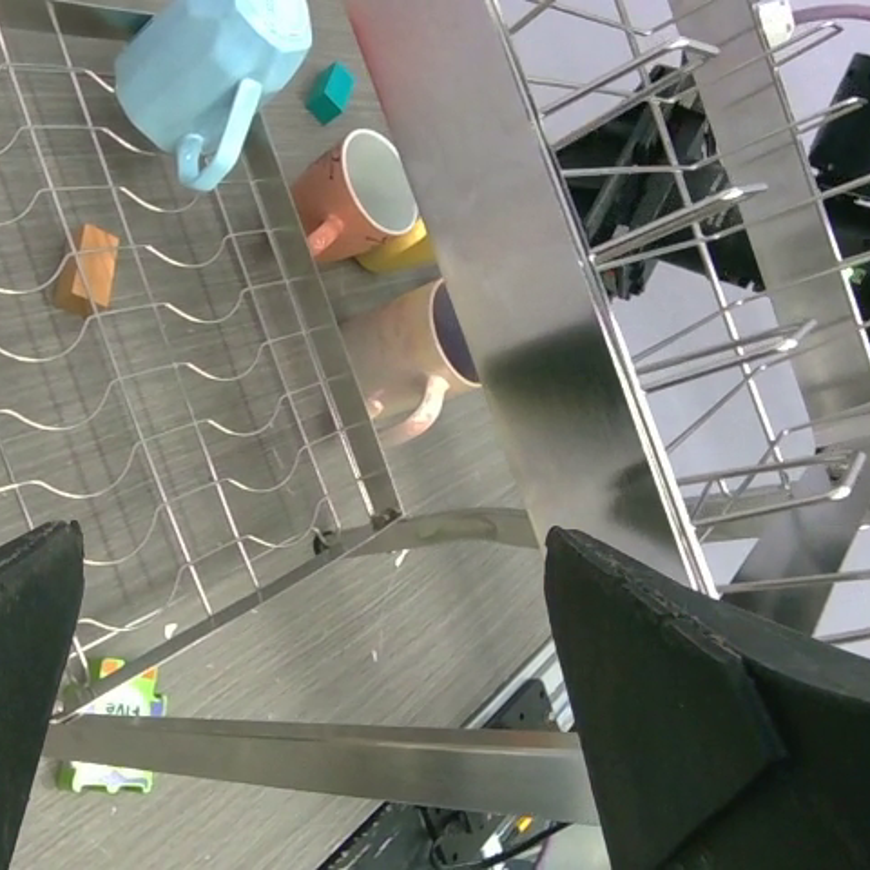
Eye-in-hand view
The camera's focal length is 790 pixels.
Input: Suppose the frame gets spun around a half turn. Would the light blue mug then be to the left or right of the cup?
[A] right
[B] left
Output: A
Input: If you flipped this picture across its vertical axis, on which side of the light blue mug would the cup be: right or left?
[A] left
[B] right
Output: A
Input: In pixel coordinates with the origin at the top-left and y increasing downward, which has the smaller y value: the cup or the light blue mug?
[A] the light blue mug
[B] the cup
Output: A
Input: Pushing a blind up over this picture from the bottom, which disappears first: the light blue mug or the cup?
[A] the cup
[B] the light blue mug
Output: A
